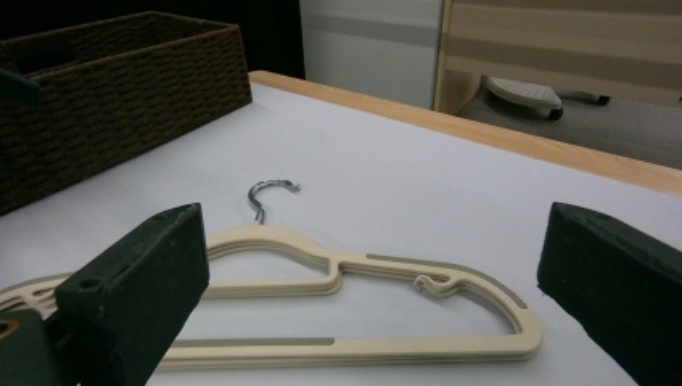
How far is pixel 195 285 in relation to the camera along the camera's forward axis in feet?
0.276

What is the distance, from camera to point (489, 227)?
31.9cm

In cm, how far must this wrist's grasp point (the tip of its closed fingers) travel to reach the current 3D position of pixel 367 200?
25.0

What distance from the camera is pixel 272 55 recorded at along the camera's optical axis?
59.35 inches

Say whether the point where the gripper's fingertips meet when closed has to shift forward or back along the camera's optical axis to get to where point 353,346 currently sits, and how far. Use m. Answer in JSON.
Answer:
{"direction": "forward", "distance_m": 0.120}

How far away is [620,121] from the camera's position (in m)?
1.649

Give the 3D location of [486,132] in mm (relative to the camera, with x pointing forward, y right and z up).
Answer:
(493, 206, 85)

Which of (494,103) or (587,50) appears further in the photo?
(494,103)

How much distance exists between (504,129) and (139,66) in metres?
0.490

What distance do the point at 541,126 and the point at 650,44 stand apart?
623mm

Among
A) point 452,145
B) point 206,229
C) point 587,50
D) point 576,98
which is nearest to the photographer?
point 206,229

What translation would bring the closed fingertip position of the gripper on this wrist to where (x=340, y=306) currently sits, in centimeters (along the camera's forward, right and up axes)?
(15.1, -0.9, -7.9)

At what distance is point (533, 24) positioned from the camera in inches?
47.79

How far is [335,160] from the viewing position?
42.7 cm

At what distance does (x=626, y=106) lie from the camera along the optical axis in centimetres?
176.0

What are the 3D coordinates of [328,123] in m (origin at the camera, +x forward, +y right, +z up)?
(0.507, -0.017, 0.101)

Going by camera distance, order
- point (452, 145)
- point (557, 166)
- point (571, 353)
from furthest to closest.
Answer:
point (452, 145), point (557, 166), point (571, 353)

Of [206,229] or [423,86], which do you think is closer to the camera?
[206,229]

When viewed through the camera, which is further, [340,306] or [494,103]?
[494,103]

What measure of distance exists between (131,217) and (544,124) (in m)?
1.806

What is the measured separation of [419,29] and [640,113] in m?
1.218

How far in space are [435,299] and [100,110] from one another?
423 mm

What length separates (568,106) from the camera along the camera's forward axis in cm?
179.7

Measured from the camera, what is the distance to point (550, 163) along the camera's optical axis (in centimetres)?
39.4

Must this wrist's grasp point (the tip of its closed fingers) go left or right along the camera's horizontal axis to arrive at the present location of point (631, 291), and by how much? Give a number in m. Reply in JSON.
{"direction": "right", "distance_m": 0.048}

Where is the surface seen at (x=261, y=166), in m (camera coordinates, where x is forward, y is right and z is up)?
(0.426, -0.096, 0.032)

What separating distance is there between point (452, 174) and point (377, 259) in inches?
6.15
